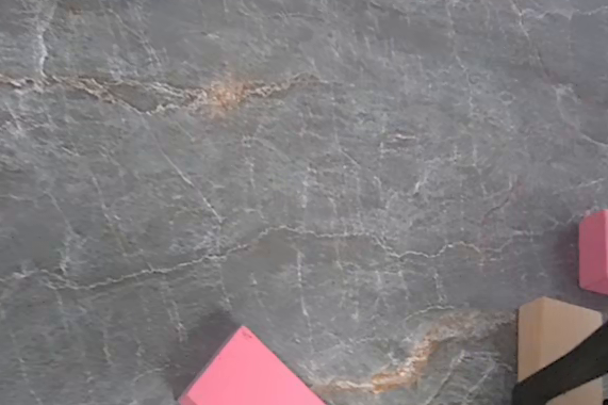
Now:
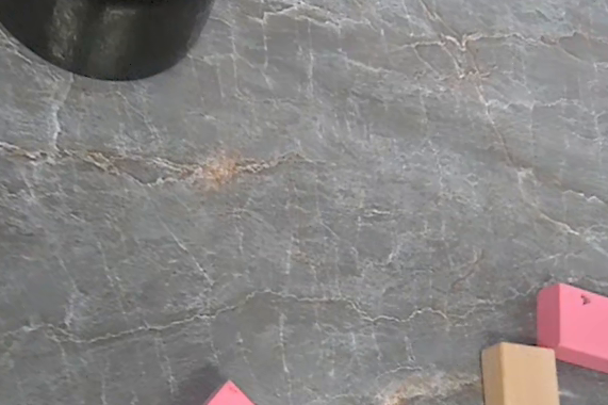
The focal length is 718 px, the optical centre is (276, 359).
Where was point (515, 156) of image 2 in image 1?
[553, 71]
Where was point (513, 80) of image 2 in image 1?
out of view
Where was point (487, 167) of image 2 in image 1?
[521, 85]
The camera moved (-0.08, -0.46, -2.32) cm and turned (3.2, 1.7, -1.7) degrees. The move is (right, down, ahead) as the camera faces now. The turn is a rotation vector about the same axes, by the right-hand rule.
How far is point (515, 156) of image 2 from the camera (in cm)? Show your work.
Same point in image 1: (553, 71)
Lens distortion: small, but non-square pixels can throw off triangulation
Estimated depth ~ 34.8 cm
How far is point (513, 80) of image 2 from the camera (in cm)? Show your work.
Same point in image 1: out of view, so can't triangulate
Estimated depth ~ 35.9 cm
